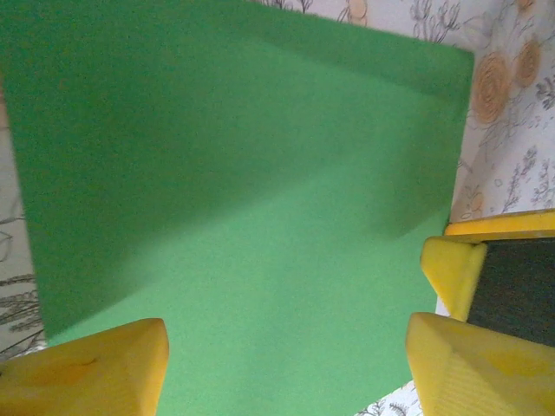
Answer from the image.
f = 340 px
**Depth check: is the spot at [170, 321] in front of the spot at [410, 375] from the camera's point of view? Yes or no?**
yes

**which one is more distant the spot at [35, 107] or the spot at [508, 29]**
spot at [508, 29]

**Is the spot at [243, 263] less than 10 inches away from where the picture was taken? Yes or no?**
yes

**the spot at [7, 177] further from lens than the spot at [489, 77]
Yes or no?**
no

